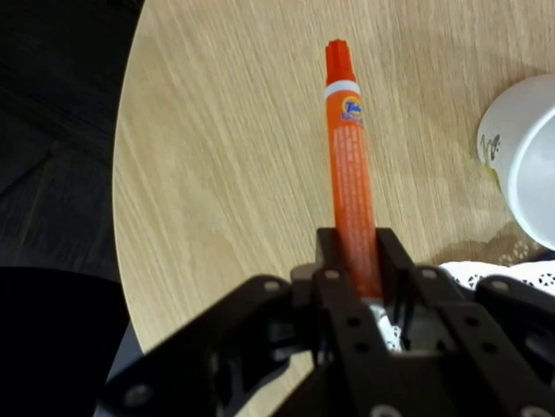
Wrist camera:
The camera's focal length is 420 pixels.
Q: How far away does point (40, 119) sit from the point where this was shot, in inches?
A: 42.1
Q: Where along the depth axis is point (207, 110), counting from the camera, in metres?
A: 0.296
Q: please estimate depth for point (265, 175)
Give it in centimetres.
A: 31.2
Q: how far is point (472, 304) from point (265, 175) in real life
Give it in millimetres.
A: 219
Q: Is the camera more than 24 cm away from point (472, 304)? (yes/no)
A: no
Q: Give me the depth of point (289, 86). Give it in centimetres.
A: 28.6
